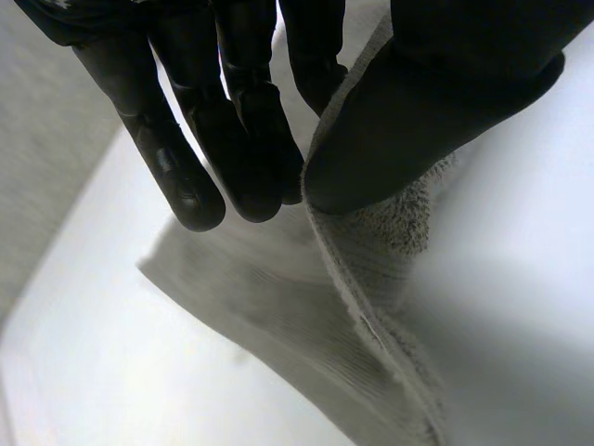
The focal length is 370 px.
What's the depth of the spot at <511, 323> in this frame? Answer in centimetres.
20.6 centimetres
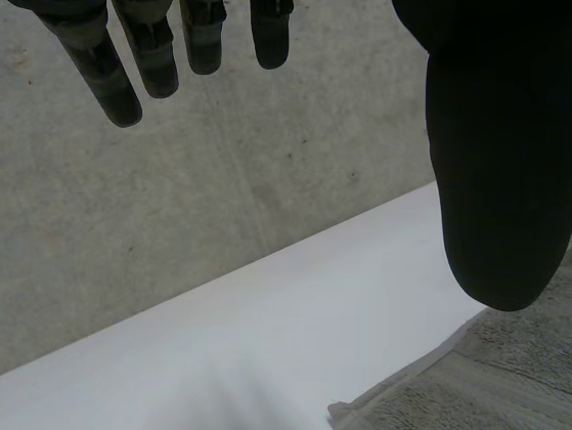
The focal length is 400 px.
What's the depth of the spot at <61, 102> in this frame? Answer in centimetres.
58.5 centimetres
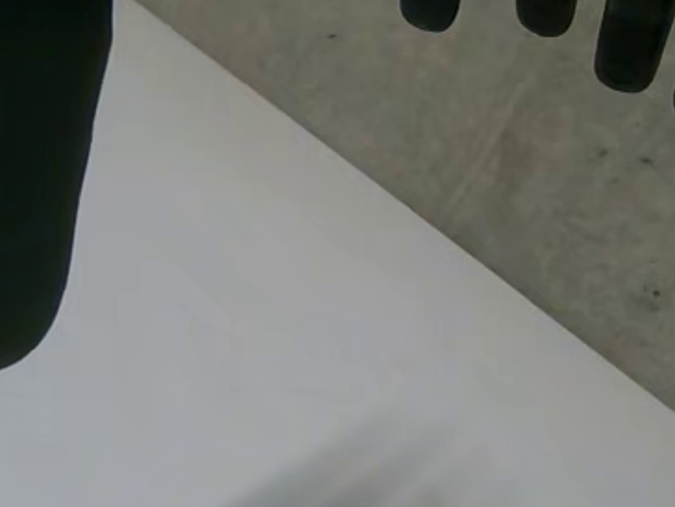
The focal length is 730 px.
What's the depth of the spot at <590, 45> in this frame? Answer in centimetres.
63.6 centimetres
